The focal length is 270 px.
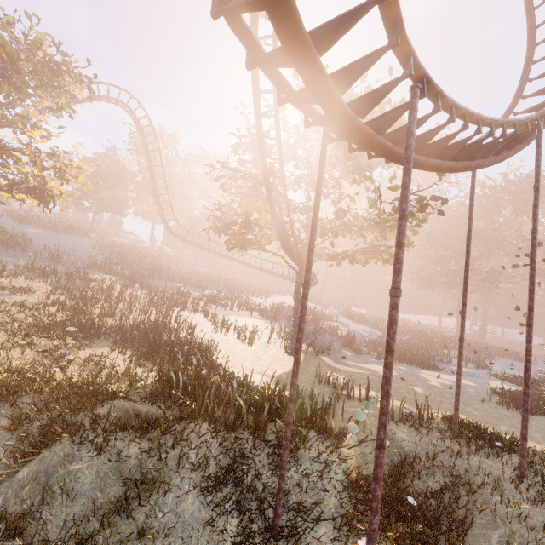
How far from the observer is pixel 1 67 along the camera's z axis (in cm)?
1539

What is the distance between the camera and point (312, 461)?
7.68 metres

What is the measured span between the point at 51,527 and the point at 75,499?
1.66 feet

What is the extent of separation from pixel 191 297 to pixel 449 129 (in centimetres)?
5612

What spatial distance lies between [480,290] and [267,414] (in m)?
59.8

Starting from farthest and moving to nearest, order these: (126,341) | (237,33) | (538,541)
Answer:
1. (126,341)
2. (538,541)
3. (237,33)

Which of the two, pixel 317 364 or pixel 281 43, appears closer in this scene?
pixel 281 43

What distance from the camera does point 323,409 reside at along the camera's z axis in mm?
10594

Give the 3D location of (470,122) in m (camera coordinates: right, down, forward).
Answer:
(5.33, -4.04, 7.33)

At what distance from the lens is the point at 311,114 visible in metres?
6.30

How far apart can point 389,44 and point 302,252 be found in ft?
52.3

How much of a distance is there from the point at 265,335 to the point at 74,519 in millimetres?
17422

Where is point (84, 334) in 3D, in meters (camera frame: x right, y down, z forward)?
(-9.65, 3.17, 14.01)

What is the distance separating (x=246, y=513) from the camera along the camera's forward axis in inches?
246

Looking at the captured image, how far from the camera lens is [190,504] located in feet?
19.8

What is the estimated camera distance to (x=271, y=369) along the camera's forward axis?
1616 cm

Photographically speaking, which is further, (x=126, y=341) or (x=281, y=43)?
(x=126, y=341)

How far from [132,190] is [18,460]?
5688cm

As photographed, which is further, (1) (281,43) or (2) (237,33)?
(2) (237,33)

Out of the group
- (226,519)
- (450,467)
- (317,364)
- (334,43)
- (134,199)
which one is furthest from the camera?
(134,199)

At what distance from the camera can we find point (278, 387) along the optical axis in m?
12.4

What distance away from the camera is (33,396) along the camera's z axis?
8.36 meters

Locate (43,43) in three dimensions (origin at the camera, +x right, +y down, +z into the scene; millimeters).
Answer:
(-13064, -13064, 15570)
